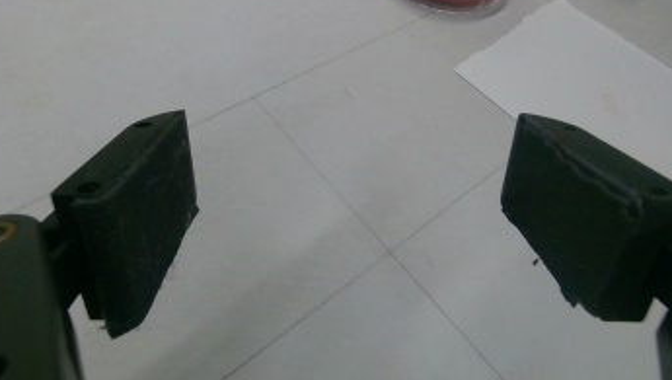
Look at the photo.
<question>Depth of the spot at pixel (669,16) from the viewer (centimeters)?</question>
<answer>26.4 centimeters</answer>
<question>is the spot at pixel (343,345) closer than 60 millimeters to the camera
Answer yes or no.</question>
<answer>no</answer>
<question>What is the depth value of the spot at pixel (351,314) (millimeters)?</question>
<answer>144 millimeters</answer>
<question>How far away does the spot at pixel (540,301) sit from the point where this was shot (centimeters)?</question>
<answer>15.6 centimeters</answer>
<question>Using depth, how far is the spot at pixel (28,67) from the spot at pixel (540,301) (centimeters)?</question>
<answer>23.3 centimeters</answer>
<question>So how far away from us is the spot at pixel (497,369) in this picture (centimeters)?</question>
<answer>14.2 centimeters</answer>
